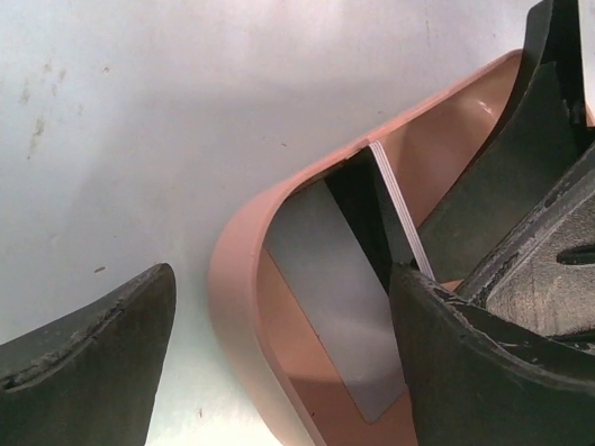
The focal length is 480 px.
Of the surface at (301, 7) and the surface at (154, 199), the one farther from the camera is the surface at (301, 7).
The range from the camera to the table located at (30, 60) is 13.6 cm.
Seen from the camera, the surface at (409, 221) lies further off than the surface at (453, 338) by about 6.8 cm.
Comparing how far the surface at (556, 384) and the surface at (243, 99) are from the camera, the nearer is the surface at (556, 384).
